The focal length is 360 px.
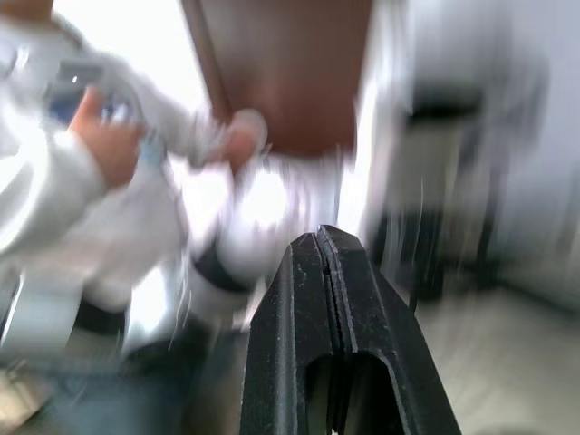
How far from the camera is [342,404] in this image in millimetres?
63

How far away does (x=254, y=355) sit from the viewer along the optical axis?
6.2cm

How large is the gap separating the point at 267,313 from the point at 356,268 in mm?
20

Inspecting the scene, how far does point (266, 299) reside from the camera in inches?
2.85

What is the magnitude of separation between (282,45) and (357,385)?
921 millimetres

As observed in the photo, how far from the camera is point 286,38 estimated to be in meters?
0.855

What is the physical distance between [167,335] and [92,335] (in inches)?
2.21

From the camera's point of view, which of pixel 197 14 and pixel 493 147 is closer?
pixel 493 147

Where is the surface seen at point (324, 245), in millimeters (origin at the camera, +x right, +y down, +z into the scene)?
(9, 6, 83)

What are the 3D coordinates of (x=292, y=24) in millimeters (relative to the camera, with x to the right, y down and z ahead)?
(14, -458, 838)

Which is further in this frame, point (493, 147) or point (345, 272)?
point (493, 147)

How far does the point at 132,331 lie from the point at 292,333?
0.273 meters

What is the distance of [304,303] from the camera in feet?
0.217

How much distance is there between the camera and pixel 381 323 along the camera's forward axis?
6.3 centimetres

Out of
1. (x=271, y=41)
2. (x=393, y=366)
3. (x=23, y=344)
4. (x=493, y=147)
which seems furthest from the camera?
(x=271, y=41)

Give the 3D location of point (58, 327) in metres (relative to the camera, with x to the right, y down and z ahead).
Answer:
(-0.170, 0.081, 0.264)

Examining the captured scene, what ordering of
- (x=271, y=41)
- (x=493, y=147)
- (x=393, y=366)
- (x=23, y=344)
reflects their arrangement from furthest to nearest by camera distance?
(x=271, y=41)
(x=23, y=344)
(x=493, y=147)
(x=393, y=366)

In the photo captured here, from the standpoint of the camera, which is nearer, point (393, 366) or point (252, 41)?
point (393, 366)

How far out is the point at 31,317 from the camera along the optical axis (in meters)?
0.256

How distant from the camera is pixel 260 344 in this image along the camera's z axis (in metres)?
0.063

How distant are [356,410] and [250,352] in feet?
0.069

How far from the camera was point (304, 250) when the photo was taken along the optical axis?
0.263 feet
